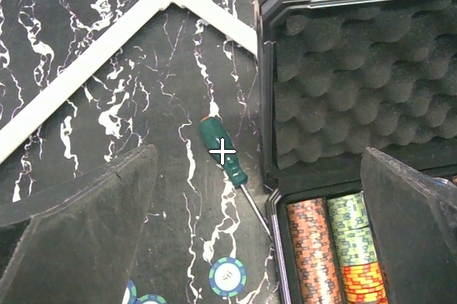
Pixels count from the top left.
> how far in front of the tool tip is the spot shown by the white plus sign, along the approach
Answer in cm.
About 14.0 centimeters
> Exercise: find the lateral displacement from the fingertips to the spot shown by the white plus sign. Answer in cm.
Left by 4.3 centimeters
